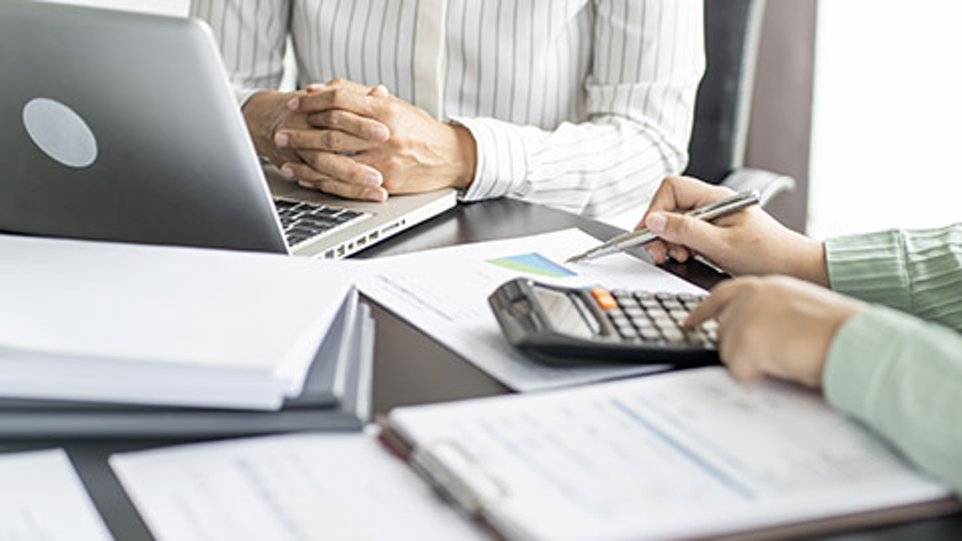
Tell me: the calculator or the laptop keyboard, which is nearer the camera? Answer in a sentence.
Looking at the calculator and the laptop keyboard, what sits nearer the lens is the calculator.
